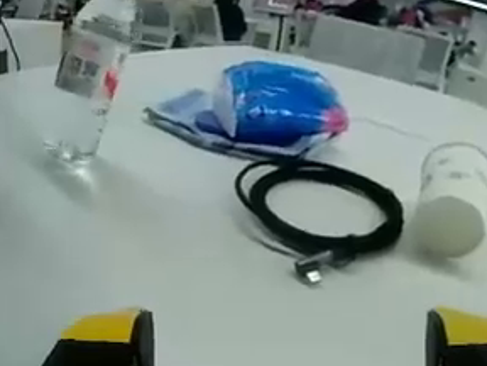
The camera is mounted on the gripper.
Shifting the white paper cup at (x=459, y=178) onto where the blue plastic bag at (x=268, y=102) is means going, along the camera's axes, 14.4 centimetres left, 7.3 centimetres up and 13.8 centimetres forward.
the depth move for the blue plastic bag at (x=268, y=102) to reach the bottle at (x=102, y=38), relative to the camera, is closer
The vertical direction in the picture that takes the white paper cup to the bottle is up.
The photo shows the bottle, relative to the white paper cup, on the left.
